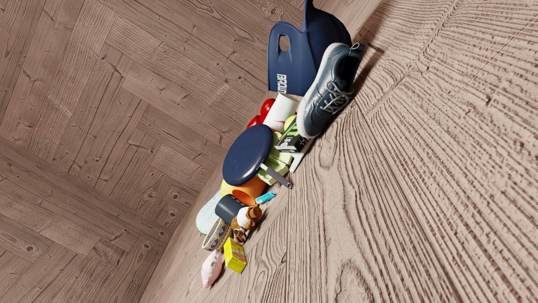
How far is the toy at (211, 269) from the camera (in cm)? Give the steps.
Edge pixels: (222, 254), (202, 284)
Real size ≈ 9.7 cm
Size in pixels = √((222 - 202)² + (284 - 254)²) = 36 px
Focal length ≈ 390 px
Depth = focal length · real size / size in pixels = 390 · 9.7 / 36 = 105.1 cm
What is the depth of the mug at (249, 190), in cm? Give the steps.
Edge pixels: (258, 177), (240, 200)
Real size ≈ 8.6 cm
Size in pixels = √((258 - 240)² + (200 - 177)²) = 29 px
Depth = focal length · real size / size in pixels = 390 · 8.6 / 29 = 115.7 cm
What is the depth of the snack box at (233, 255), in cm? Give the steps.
Edge pixels: (234, 240), (235, 271)
Real size ≈ 7.6 cm
Size in pixels = √((235 - 234)² + (271 - 240)²) = 31 px
Depth = focal length · real size / size in pixels = 390 · 7.6 / 31 = 95.6 cm
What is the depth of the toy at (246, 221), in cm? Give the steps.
Edge pixels: (258, 204), (233, 238)
Real size ≈ 10.5 cm
Size in pixels = √((258 - 233)² + (238 - 204)²) = 42 px
Depth = focal length · real size / size in pixels = 390 · 10.5 / 42 = 97.5 cm
